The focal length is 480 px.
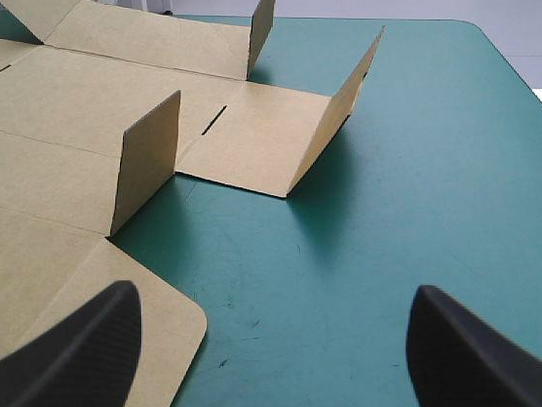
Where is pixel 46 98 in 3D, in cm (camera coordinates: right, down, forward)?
(-23.7, -11.1, 50.9)

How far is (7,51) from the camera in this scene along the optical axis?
58.8 cm

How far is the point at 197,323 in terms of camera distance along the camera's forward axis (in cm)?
30.8

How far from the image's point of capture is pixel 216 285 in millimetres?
332

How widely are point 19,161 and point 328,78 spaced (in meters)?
0.34

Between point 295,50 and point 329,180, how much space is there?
26.8 cm

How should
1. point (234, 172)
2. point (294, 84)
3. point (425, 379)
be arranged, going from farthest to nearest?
point (294, 84)
point (234, 172)
point (425, 379)

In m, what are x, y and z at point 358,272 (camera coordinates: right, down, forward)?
(0.062, 0.049, 0.346)

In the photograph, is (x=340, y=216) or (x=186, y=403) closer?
(x=186, y=403)

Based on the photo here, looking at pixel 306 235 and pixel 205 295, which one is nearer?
pixel 205 295

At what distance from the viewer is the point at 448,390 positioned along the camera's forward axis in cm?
10.0

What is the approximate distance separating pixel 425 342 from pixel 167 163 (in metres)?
0.32

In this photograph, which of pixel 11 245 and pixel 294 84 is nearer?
pixel 11 245

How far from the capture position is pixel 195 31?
0.61 m

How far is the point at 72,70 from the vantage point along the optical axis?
0.56 metres

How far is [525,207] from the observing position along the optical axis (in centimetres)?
40.7

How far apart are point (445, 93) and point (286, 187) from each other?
259 mm

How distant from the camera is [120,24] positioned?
2.052 ft

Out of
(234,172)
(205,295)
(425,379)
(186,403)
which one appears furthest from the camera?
(234,172)

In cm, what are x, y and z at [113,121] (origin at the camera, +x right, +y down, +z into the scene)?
(-15.7, -8.2, 48.0)

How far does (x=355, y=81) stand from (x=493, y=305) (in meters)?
0.21

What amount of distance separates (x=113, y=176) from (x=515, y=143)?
15.11 inches

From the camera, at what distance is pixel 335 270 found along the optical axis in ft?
1.14
